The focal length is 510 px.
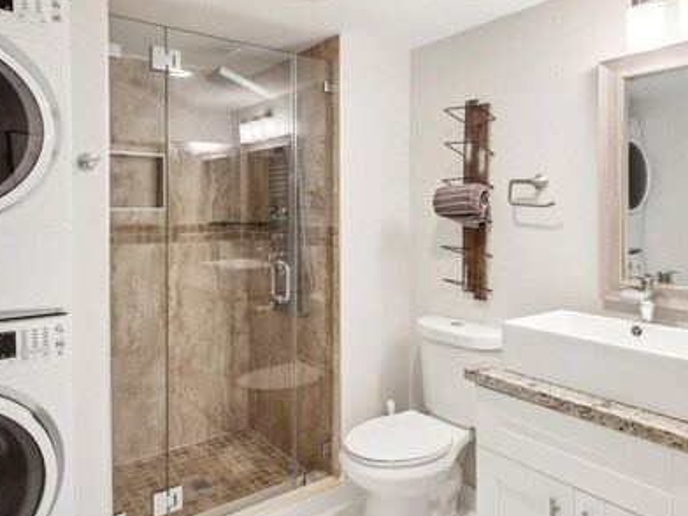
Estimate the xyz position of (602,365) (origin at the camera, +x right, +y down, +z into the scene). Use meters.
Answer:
(0.74, 0.30, 1.58)

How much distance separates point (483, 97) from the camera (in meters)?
2.38

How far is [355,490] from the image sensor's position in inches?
104

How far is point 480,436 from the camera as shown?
184 cm

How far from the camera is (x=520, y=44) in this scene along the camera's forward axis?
7.27ft

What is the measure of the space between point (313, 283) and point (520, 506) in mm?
1308

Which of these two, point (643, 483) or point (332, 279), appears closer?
point (643, 483)

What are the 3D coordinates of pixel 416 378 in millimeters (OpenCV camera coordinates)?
(374, 632, 2832)

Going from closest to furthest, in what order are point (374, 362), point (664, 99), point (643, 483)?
point (643, 483) → point (664, 99) → point (374, 362)

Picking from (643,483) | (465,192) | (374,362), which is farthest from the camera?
(374,362)

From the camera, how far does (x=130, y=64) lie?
6.56ft

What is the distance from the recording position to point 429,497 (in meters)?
2.28

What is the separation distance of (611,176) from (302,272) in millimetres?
1424

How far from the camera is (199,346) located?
265cm

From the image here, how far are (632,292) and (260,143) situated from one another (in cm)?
167

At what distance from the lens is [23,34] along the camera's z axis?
4.60 ft

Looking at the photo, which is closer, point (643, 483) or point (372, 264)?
point (643, 483)

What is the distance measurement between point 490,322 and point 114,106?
1.92m

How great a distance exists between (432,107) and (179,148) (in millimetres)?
1292

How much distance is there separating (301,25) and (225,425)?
2.08 metres

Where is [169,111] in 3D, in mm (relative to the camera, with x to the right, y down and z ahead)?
(-785, -657, 2161)

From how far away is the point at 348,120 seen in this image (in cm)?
248

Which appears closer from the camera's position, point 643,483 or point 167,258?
point 643,483
